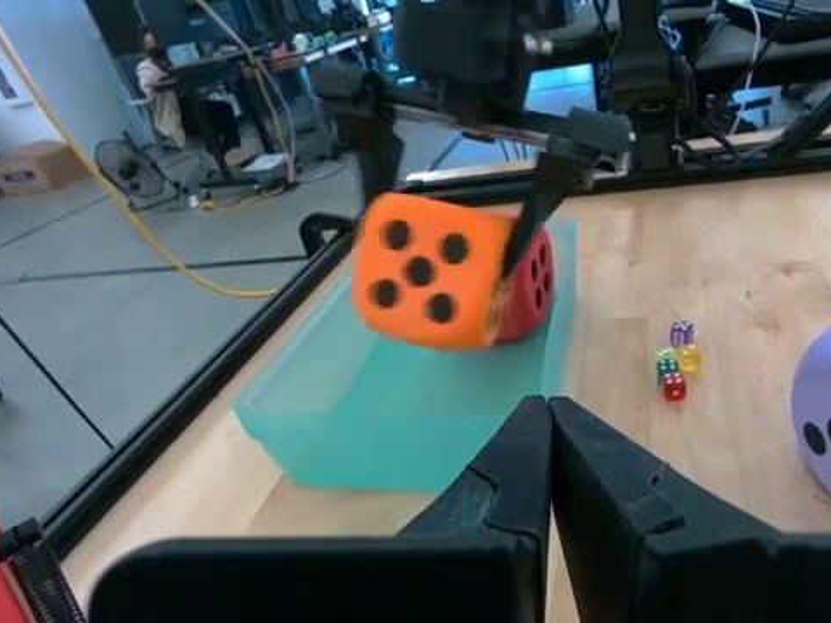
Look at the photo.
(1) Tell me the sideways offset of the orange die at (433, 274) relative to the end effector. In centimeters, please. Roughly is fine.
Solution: 5cm to the left or so.
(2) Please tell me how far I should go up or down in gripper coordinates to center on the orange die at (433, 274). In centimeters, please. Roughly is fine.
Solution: Move the gripper 3cm down.
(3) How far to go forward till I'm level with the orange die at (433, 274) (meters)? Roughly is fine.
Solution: 0.21m forward.
